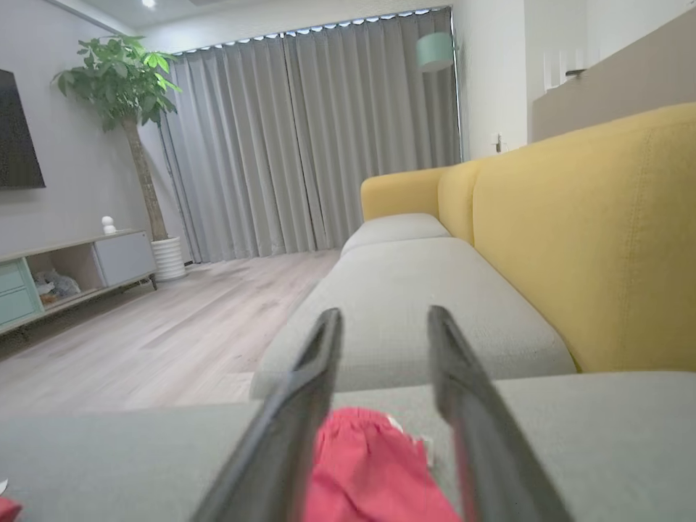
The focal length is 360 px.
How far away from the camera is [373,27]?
134.03 inches

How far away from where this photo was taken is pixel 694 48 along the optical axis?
65.4 cm

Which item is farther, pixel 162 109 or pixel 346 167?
pixel 346 167

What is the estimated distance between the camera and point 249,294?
2.418 meters

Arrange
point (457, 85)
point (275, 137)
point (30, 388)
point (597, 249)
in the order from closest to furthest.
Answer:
point (597, 249), point (30, 388), point (457, 85), point (275, 137)

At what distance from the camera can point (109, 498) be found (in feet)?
0.999

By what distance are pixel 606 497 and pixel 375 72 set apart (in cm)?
377.6

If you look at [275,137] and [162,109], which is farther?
[275,137]

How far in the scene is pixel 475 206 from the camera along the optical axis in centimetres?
146.5

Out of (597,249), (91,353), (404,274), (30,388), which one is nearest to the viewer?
(597,249)

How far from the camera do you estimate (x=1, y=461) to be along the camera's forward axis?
0.393 m

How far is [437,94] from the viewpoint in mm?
3413

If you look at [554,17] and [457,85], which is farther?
[457,85]

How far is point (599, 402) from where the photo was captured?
33.3 cm

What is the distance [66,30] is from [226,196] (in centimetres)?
170.6

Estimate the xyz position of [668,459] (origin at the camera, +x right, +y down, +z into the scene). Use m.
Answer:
(0.257, 0.159, 0.246)

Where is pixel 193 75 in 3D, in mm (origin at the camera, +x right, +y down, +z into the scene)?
(-1487, -1786, 3705)

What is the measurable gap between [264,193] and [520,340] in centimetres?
355.2

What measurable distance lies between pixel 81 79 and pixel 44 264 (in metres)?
1.465

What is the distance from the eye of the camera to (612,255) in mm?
478

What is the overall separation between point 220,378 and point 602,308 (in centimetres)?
123.0

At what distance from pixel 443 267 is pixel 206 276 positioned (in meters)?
2.701

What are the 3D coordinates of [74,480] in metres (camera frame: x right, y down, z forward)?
(-0.261, 0.209, 0.337)
